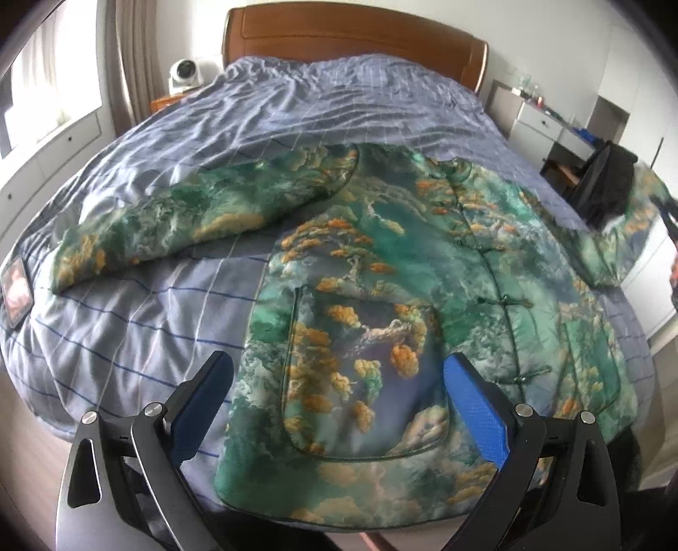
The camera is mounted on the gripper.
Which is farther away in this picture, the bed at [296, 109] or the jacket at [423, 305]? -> bed
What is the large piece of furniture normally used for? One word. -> Sleeping
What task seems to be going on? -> Laying out or folding a jacket
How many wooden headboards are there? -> One headboard
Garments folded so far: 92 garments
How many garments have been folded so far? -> 92 garments have been folded so far.
